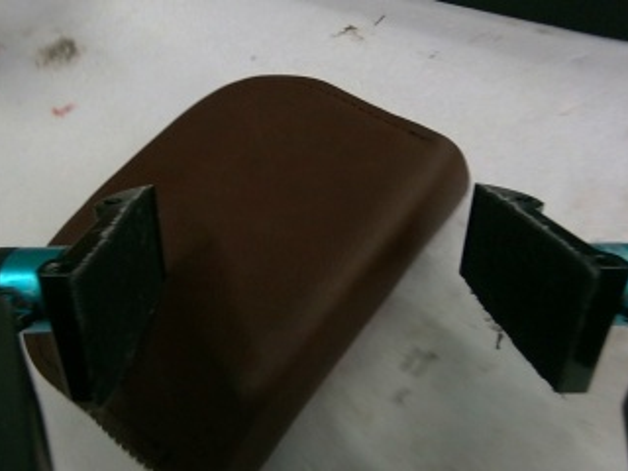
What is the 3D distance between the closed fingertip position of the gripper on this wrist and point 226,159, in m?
0.037

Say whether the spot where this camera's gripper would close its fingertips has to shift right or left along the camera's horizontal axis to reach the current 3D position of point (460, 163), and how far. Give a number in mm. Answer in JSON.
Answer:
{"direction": "right", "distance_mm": 36}

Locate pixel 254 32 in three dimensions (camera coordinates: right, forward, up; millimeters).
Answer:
(-29, 201, 97)

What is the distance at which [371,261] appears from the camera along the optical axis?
0.095m

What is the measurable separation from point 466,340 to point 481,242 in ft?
0.090

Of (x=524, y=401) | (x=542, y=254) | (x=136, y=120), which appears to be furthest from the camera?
(x=136, y=120)

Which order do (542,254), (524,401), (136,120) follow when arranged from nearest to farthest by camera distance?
(542,254), (524,401), (136,120)

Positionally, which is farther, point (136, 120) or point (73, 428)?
point (136, 120)

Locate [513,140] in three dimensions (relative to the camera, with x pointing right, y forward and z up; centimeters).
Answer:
(6.3, 14.2, 3.1)

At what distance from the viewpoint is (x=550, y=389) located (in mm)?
101

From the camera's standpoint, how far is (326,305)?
0.090 metres

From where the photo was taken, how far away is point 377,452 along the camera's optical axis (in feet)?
0.323

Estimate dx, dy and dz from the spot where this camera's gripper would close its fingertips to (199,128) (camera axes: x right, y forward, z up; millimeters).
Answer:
(-35, 16, 39)

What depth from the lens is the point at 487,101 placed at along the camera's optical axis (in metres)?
0.153

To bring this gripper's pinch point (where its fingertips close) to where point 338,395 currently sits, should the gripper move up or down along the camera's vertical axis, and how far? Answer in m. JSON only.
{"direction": "down", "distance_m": 0.033}

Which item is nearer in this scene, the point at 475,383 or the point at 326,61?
the point at 475,383

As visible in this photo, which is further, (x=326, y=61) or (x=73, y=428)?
(x=326, y=61)

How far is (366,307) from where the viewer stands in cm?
9.6

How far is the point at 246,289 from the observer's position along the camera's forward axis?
0.308 ft

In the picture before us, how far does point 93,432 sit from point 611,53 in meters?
0.205

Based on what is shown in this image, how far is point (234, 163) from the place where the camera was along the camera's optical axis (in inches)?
4.55

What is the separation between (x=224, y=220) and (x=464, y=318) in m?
0.066

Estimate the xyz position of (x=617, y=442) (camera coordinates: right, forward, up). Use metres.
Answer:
(0.063, 0.094, -0.043)

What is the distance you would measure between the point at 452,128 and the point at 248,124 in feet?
0.231

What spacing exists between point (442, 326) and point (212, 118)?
0.089 metres

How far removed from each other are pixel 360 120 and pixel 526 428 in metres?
0.082

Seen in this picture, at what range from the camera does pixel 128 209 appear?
0.083m
